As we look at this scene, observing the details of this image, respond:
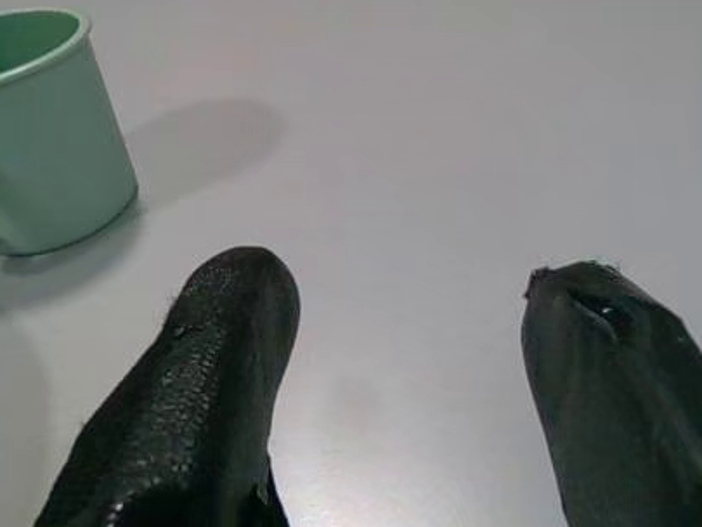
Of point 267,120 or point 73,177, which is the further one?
point 267,120

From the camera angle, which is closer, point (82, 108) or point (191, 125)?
point (82, 108)

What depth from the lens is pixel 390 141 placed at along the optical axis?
1.188ft

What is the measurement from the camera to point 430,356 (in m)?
0.25

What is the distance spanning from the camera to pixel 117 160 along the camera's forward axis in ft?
1.05

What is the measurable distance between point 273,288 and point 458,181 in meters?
0.25

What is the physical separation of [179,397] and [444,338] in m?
0.20

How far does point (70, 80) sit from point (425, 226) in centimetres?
15.9

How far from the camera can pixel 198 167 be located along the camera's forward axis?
0.37 metres

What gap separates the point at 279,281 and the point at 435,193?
24.2cm

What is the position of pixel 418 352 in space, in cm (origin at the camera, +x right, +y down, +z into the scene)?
(2.4, 3.2, 25.4)

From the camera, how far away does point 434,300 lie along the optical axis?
273 mm

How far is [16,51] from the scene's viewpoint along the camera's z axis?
0.32 metres

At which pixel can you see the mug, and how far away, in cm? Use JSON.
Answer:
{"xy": [7, 132], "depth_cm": 27.4}

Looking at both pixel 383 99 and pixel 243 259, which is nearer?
pixel 243 259

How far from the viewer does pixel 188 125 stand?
1.305ft

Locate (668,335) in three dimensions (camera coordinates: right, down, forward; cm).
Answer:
(3.3, 0.7, 7.3)

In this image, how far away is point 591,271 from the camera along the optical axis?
90mm
